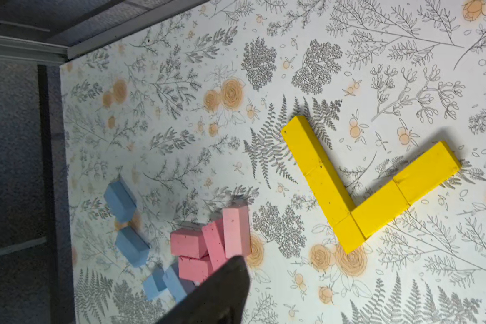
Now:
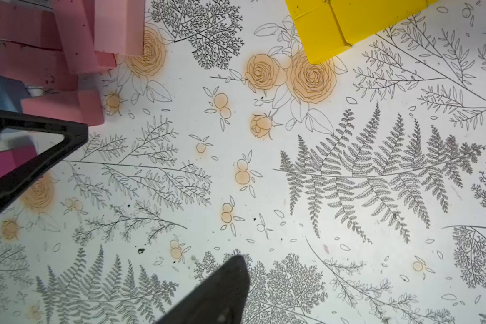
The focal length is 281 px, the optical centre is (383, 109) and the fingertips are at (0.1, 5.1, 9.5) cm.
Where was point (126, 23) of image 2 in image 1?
[240, 238]
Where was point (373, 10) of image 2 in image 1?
[377, 215]
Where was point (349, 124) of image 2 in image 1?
[381, 289]
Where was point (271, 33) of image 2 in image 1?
[321, 230]
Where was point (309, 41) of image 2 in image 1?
[343, 240]
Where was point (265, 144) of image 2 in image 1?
[330, 308]
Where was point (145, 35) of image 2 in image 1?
[251, 240]
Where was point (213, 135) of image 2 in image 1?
[298, 304]
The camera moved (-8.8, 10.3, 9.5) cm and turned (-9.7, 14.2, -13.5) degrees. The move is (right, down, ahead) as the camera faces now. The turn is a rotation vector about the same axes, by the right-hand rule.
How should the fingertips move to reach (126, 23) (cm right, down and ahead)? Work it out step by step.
Same point in image 1: (240, 238)
Lens distortion: small, but non-square pixels can throw off triangulation
Depth by eye ≈ 22.2 cm
Right of the camera ≈ -20.5 cm
Down from the camera ≈ -6.3 cm
Offset = (right, down, depth) - fingertips = (-20.5, -6.3, 22.2) - (0.1, 5.1, 9.5) = (-20.6, -11.4, 12.7) cm
Is that point where the fingertips would close? no
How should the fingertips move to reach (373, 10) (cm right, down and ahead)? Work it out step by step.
Same point in image 1: (377, 215)
Lens distortion: small, but non-square pixels can throw off triangulation
Depth by eye ≈ 19.3 cm
Right of the camera ≈ -0.7 cm
Down from the camera ≈ -6.4 cm
Offset = (right, down, depth) - fingertips = (-0.7, -6.4, 19.3) - (0.1, 5.1, 9.5) = (-0.8, -11.5, 9.8) cm
Is that point where the fingertips would close? no
